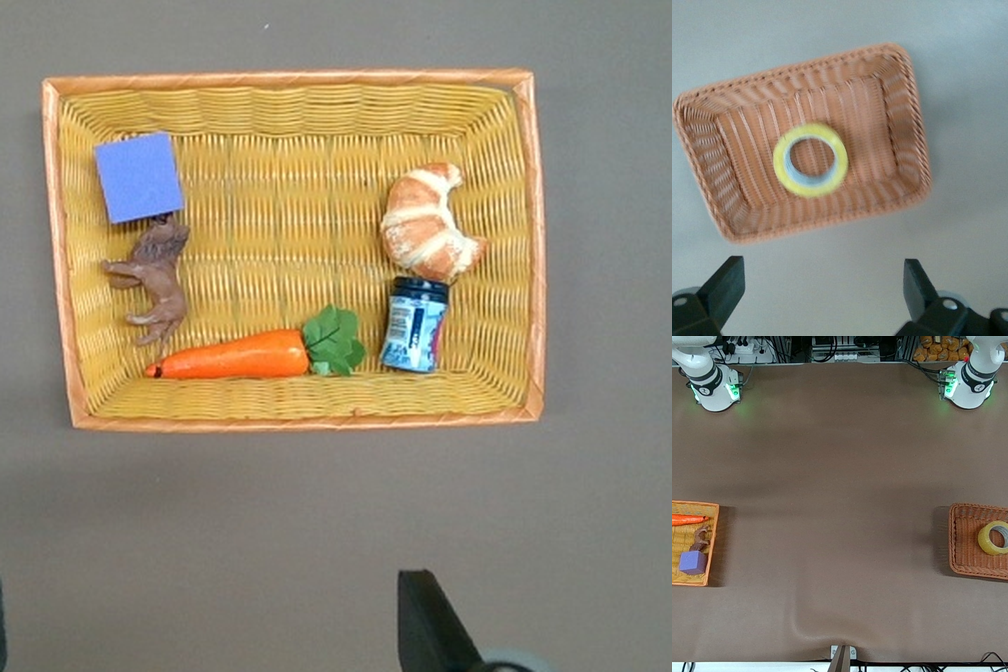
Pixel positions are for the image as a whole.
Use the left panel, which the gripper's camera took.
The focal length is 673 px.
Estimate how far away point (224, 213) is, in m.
0.59
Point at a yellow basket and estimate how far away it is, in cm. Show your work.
Position in the image: (262, 148)
Endpoints: (54, 256), (544, 245)
Span in pixels = √((544 − 54)² + (256 − 245)²) = 490 px
True span ≈ 39.4 cm
Distance from the camera = focal length × true span / span in pixels = 673 × 39.4 / 490 = 54.1 cm
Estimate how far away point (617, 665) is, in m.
0.62
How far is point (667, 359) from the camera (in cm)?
60.7
